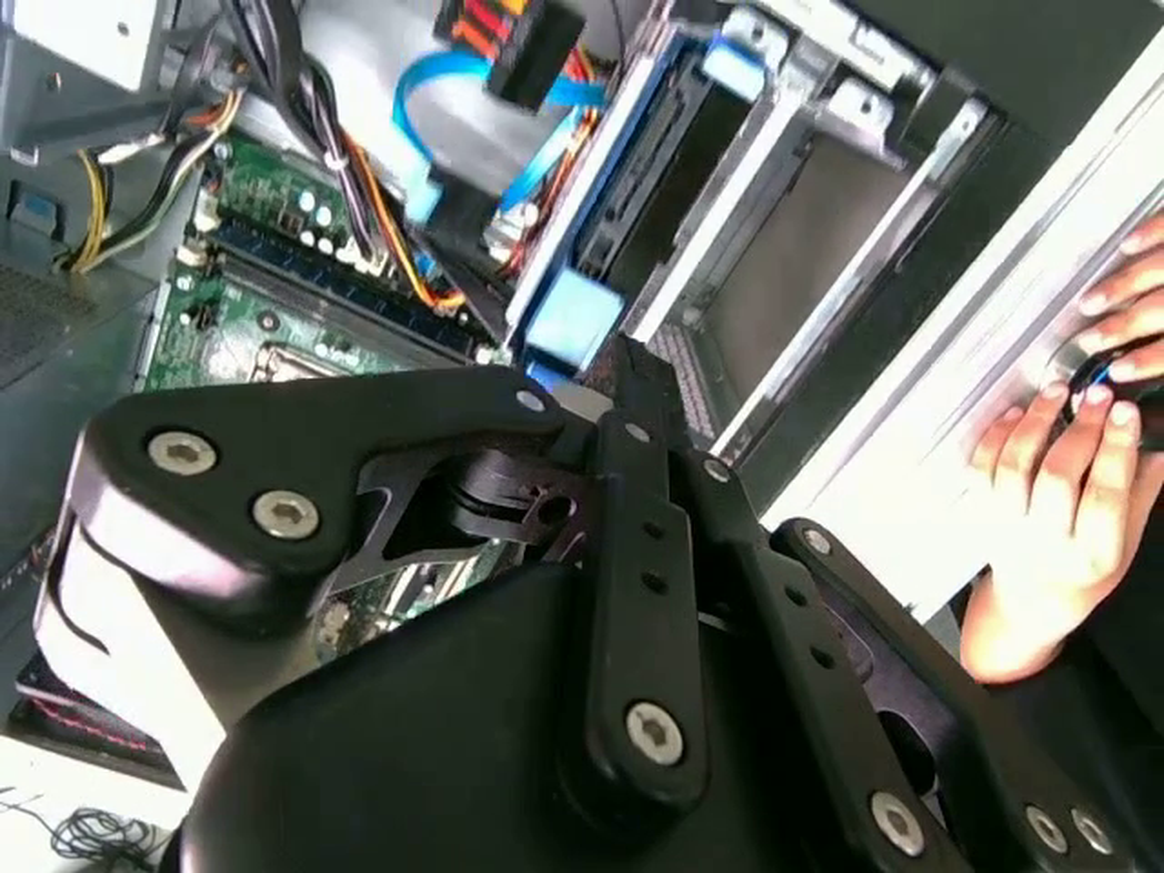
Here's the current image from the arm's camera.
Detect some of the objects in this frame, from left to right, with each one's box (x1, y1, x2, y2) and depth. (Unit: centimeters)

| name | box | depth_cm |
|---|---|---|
| black cable | [100, 131, 213, 251] | 33.5 |
| green motherboard | [140, 269, 411, 391] | 37.7 |
| black cable | [158, 15, 222, 138] | 25.3 |
| green motherboard | [218, 136, 387, 276] | 34.0 |
| black cable | [222, 0, 376, 260] | 21.9 |

